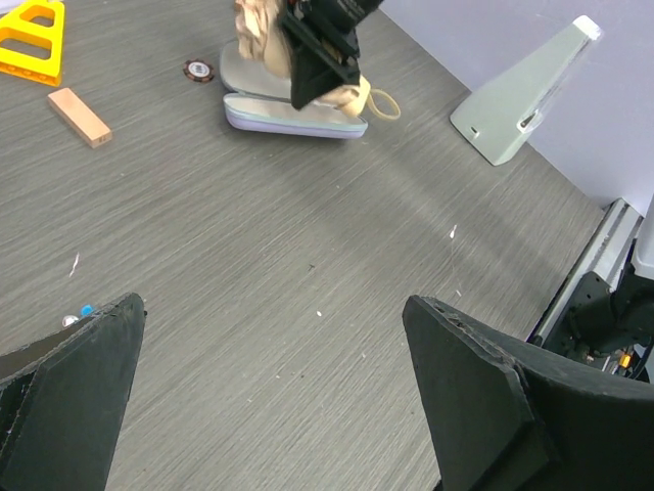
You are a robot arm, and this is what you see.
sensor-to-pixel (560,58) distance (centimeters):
58.5
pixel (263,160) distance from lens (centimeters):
53.1
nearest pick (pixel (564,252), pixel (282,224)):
pixel (282,224)
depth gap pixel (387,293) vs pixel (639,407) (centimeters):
44.9
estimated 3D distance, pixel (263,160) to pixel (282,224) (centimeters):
9.1
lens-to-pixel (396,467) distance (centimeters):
41.3
